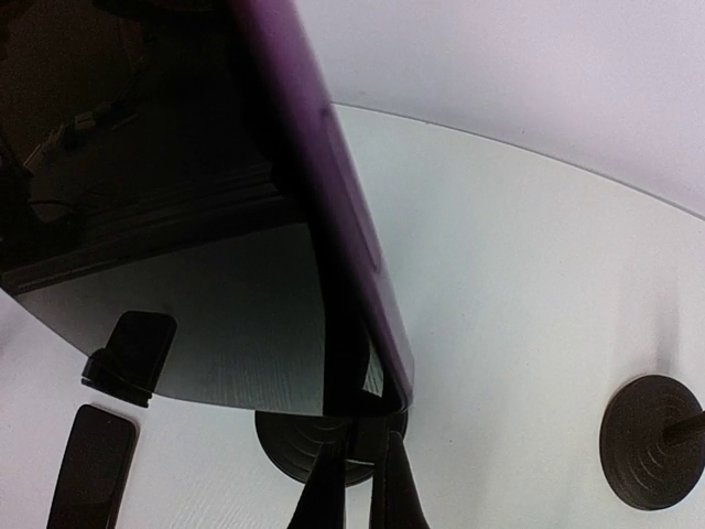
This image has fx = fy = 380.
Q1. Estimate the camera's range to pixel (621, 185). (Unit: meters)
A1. Roughly 0.373m.

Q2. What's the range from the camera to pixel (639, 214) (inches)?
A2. Roughly 13.6in.

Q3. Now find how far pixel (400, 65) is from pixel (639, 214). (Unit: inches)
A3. Roughly 13.8in.

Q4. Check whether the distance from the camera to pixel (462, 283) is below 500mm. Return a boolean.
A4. True

